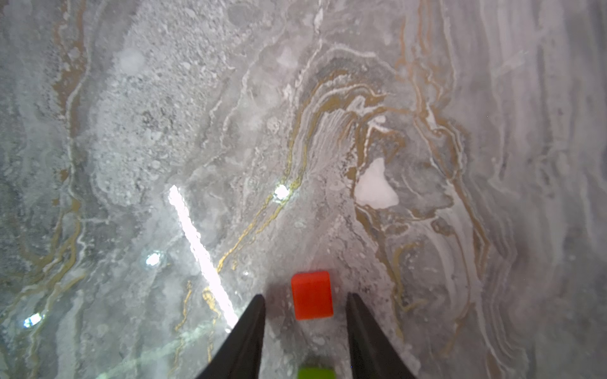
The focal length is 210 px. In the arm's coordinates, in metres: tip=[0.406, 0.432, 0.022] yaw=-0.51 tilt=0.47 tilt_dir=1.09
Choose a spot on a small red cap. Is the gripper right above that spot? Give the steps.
Small red cap: pixel (312, 294)
Spot straight below the gripper: (305, 307)
Error right in the image ≈ 0.003 m
Error up in the image ≈ 0.006 m
Image right, in the arm's axes = (cos(yaw), sin(yaw)) = (cos(-0.51), sin(-0.51)) = (0.873, -0.488)
Image up, in the arm's axes = (-sin(yaw), cos(yaw)) = (0.488, 0.873)
Move = error right · image right + error up · image up = 0.003 · (0.873, -0.488) + 0.006 · (0.488, 0.873) = (0.006, 0.004) m
New position = tip + move = (0.406, 0.432) + (0.006, 0.004) = (0.412, 0.436) m
Length of the move = √(0.006² + 0.004²) = 0.007 m
Lined up (within 0.02 m)? 0.007 < 0.02, so yes
